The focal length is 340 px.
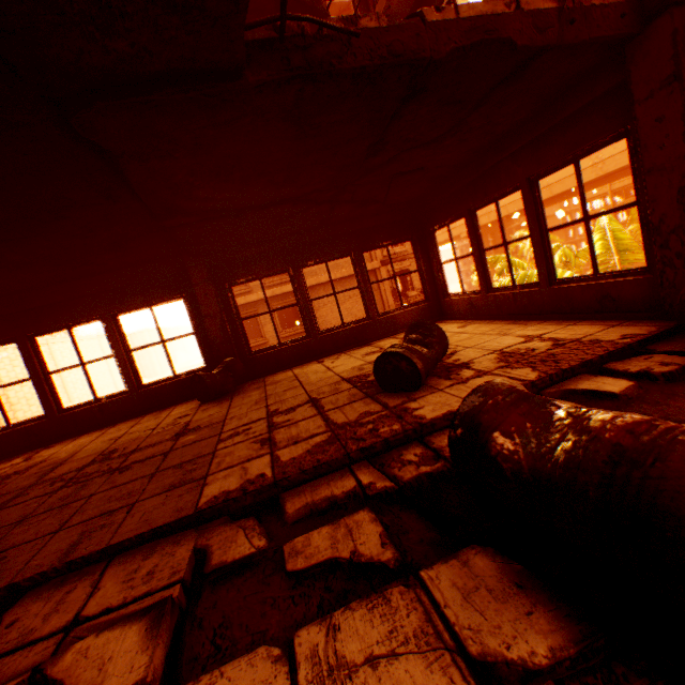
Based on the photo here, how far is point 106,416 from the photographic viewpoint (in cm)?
644

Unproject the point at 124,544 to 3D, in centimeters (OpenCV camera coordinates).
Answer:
(-142, 131, 223)

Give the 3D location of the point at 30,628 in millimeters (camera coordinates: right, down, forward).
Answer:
(-1607, 1474, 1764)

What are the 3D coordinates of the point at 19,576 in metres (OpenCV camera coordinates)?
(-2.01, 1.46, 2.13)

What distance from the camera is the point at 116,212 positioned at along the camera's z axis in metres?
3.71

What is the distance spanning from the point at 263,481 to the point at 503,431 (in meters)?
1.73

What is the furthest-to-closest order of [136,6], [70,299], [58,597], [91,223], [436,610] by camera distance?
[70,299] → [91,223] → [58,597] → [136,6] → [436,610]

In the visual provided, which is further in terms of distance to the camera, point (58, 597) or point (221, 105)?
point (221, 105)

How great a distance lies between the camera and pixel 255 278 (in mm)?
6973

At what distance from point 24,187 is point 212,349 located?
14.0 ft

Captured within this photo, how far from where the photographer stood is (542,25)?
2.71 m

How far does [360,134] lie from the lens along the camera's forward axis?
11.2ft

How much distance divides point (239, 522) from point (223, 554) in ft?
0.91

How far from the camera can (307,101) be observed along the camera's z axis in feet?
8.70

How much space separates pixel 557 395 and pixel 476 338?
88.5 inches

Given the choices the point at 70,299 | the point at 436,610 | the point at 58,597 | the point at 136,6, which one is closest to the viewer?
the point at 436,610

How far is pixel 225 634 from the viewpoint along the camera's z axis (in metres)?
1.52

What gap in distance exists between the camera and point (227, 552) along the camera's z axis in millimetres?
1957

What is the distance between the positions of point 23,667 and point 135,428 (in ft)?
14.3

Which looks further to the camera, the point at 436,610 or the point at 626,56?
the point at 626,56

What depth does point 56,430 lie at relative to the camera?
625cm

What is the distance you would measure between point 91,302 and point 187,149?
488 centimetres

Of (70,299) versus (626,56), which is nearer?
(626,56)
